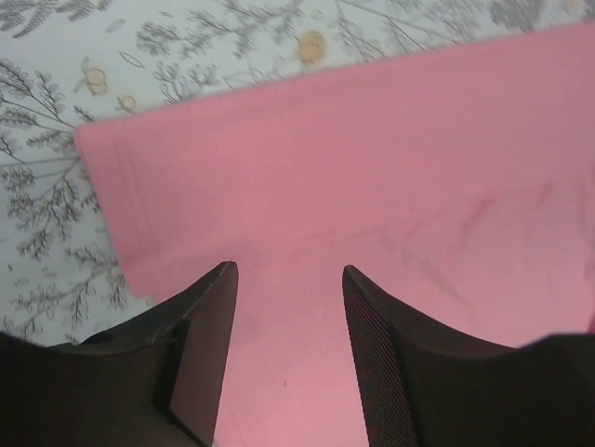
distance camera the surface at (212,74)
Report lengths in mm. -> It's about 216 mm away.
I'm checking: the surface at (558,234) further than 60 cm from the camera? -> no
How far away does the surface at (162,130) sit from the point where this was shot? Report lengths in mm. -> The surface at (162,130) sits about 213 mm away.
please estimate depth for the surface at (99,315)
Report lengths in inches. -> 8.7 in.
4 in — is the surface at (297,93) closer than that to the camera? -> no
